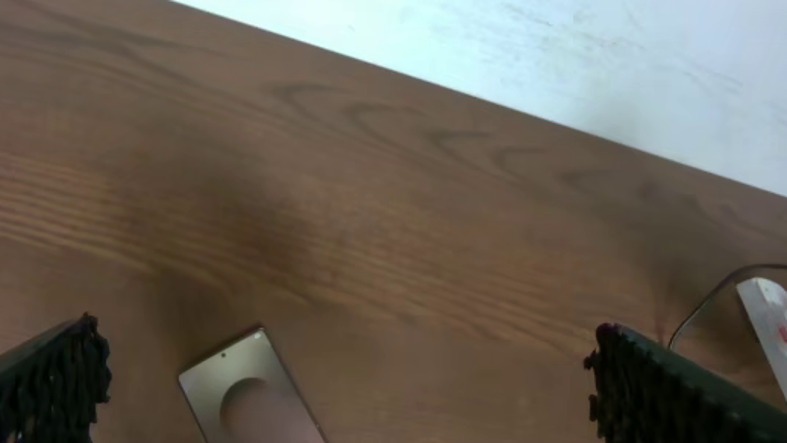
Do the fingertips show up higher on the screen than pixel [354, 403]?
Yes.
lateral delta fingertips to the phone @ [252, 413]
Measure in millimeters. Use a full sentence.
I need to move sideways to line up with the phone @ [252, 413], and the move is 82 millimeters left.
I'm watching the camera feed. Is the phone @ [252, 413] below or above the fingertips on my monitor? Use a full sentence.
The phone @ [252, 413] appears below the fingertips in the photo.
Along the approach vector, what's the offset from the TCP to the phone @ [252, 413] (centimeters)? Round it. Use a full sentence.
The approach-axis offset between the TCP and the phone @ [252, 413] is 19 centimeters.
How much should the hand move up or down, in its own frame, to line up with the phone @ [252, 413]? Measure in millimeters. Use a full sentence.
The up/down offset of the phone @ [252, 413] from the tool axis, in the gripper's own frame, is 257 millimeters down.
